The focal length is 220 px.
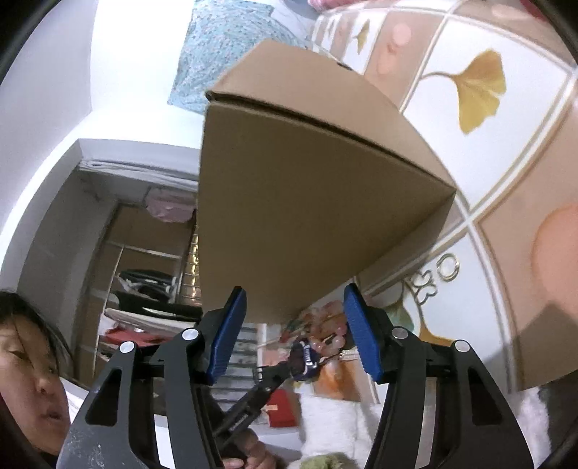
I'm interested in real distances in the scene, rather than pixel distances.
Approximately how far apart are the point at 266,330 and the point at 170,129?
204.7 centimetres

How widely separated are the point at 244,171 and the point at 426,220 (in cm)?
8.1

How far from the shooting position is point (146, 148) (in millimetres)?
1553

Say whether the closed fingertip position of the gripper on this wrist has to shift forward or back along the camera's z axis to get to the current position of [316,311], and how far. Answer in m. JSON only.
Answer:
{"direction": "forward", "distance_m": 0.051}

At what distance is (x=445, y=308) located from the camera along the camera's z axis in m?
0.069

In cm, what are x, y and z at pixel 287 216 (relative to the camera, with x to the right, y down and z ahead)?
(-0.3, -0.9, 9.1)

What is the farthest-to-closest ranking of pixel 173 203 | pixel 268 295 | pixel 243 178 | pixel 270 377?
1. pixel 173 203
2. pixel 270 377
3. pixel 268 295
4. pixel 243 178

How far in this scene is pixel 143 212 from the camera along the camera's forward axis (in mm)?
2396

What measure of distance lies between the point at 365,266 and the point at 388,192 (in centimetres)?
6.0

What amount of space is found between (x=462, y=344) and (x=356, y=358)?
7.4cm

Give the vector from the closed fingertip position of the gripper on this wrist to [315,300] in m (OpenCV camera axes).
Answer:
(0.016, 0.018, 0.057)

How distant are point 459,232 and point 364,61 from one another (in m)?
0.184

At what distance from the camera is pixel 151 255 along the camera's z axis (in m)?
2.308

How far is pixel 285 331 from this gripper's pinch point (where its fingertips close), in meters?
0.136

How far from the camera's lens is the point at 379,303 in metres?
0.109

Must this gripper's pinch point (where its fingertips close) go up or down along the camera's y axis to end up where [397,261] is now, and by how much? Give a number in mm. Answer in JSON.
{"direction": "up", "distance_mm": 25}

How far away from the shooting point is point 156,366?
0.189 ft

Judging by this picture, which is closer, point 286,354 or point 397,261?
point 397,261

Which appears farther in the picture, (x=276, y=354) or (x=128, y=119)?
(x=128, y=119)

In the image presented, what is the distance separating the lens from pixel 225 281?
0.142 metres

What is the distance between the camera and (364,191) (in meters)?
0.078

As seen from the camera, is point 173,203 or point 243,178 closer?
point 243,178

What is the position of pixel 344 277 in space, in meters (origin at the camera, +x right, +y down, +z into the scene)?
(0.033, 0.026, 0.143)

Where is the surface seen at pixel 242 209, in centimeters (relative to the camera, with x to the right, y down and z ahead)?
(-2.1, -1.2, 8.7)

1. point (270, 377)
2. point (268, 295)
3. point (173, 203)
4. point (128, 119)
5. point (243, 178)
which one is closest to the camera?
point (243, 178)

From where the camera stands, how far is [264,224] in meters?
0.096

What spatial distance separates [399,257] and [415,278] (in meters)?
0.017
